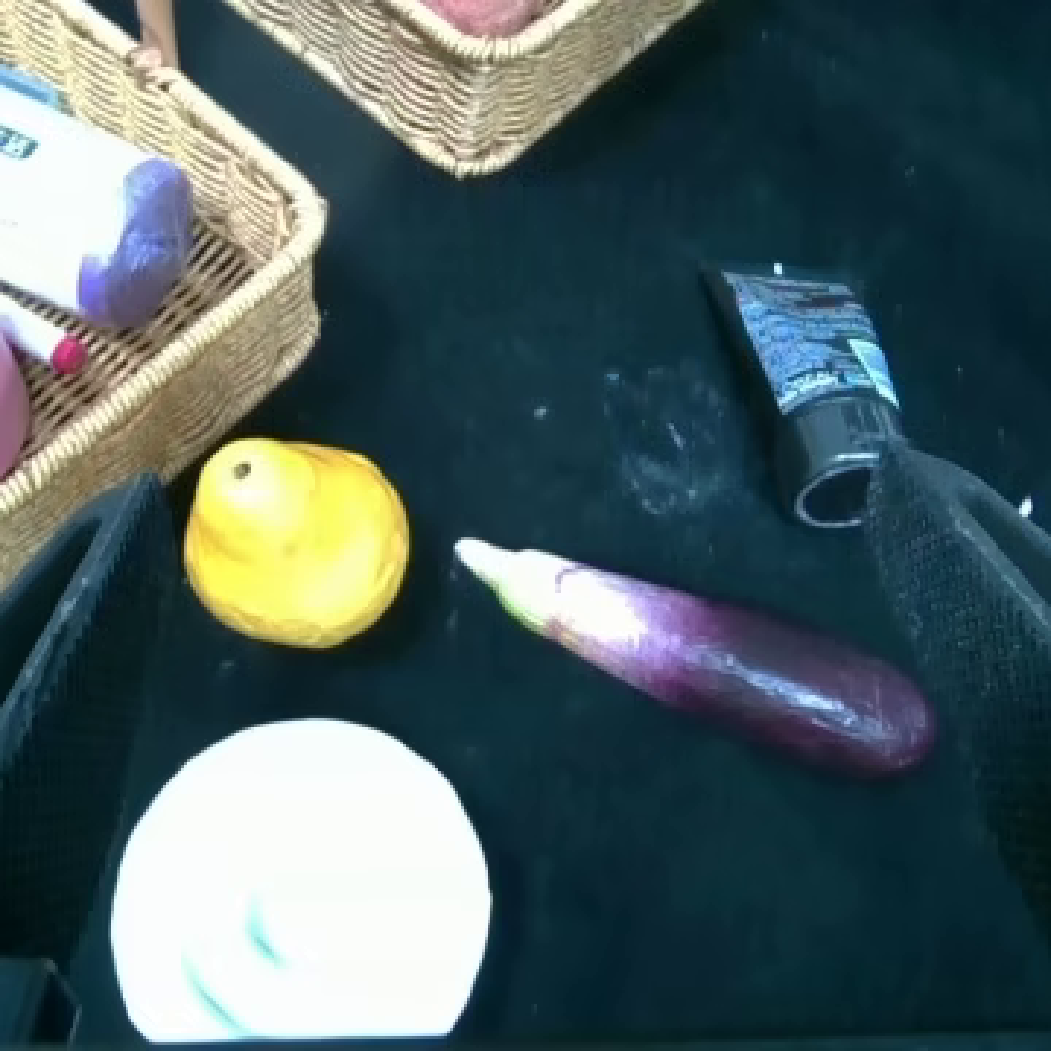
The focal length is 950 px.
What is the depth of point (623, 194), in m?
0.430
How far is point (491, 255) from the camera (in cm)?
40.8
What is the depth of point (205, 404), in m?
0.330
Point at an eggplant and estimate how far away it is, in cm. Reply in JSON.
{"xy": [742, 670], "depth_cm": 31.1}
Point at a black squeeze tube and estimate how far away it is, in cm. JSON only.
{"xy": [801, 334], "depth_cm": 37.6}
